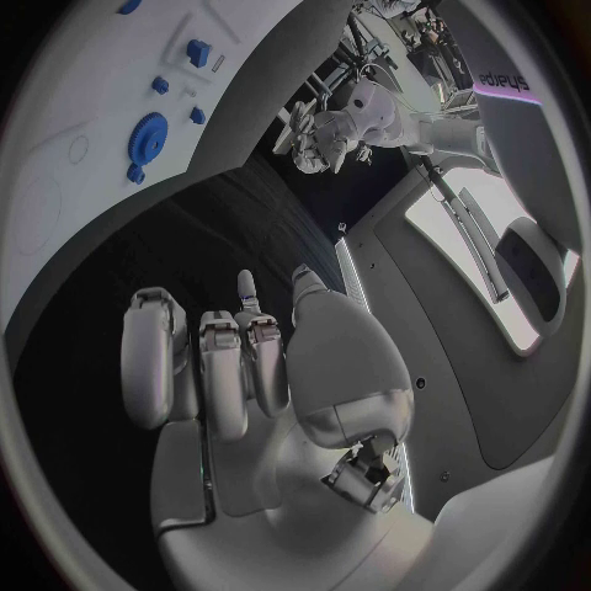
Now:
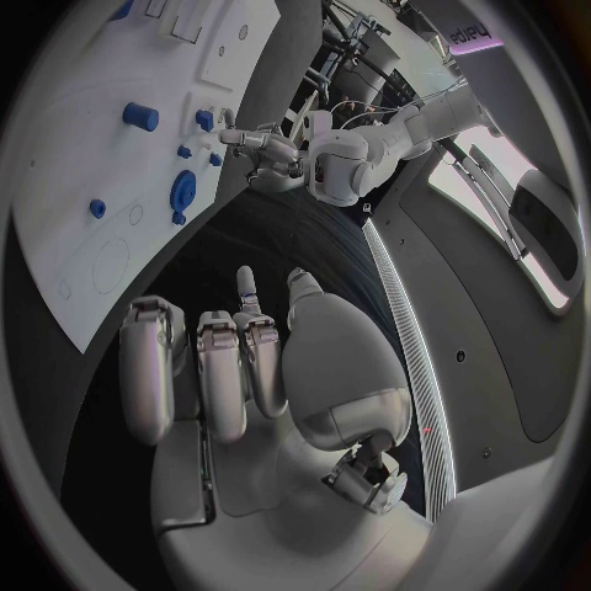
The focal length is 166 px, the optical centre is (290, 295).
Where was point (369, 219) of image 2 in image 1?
[343, 239]
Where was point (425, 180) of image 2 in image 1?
[402, 212]
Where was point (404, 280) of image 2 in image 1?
[370, 303]
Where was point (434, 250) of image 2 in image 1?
[402, 280]
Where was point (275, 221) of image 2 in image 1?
[249, 217]
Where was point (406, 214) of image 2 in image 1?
[380, 241]
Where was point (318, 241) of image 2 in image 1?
[290, 249]
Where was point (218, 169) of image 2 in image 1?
[199, 130]
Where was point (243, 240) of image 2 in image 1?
[213, 229]
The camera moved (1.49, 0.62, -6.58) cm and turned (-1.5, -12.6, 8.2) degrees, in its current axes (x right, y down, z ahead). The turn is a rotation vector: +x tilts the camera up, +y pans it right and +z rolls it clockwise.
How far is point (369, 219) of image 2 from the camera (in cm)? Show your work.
Match in image 1: (343, 239)
Lens distortion: too large to triangulate
Depth ~ 303.5 cm
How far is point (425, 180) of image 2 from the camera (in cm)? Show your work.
Match in image 1: (402, 212)
Lens distortion: too large to triangulate
Depth ~ 177.4 cm
